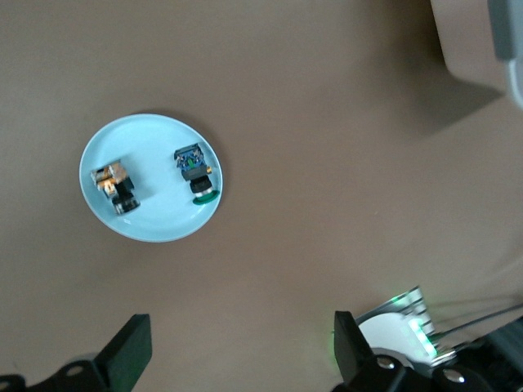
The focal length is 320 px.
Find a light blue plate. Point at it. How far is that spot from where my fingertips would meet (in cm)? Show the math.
Where the fingertips would meet: at (244, 319), depth ≈ 16.4 cm
Light blue plate: at (144, 140), depth ≈ 41.7 cm
Forward = object depth − fingertip depth = 41.7 − 16.4 = 25.3 cm
Right of the fingertips ≈ -14.8 cm
Down from the fingertips ≈ -14.0 cm
Total distance = √(forward² + right² + down²) = √(25.3² + (-14.8)² + (-14.0)²) = 32.5 cm
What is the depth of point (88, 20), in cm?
35.3
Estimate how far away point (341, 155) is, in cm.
47.9
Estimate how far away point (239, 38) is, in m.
0.388
